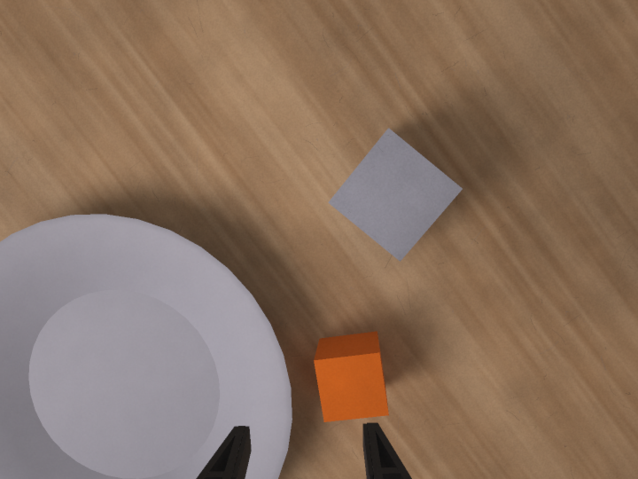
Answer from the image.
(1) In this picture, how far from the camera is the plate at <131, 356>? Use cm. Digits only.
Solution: 23.2
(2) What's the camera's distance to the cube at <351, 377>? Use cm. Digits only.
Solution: 19.9
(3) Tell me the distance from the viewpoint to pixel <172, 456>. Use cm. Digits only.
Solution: 23.7
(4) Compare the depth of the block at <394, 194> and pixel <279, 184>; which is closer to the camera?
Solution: block at <394, 194>
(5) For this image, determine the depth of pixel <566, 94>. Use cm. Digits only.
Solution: 20.3
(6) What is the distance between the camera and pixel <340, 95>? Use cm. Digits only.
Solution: 21.1
